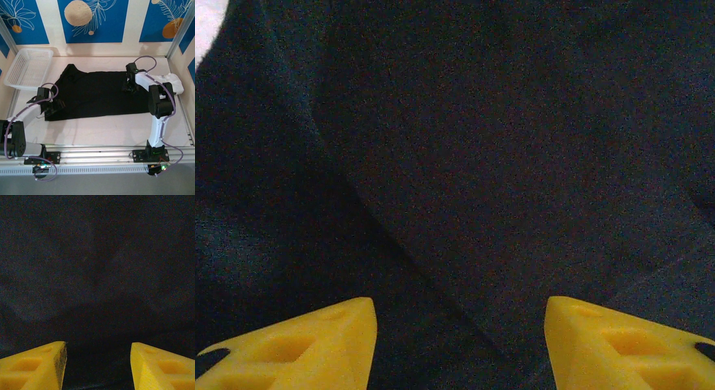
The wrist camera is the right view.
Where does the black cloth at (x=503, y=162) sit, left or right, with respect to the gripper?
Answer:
I'm going with right.
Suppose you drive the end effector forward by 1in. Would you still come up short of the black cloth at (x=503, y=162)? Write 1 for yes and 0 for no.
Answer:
1
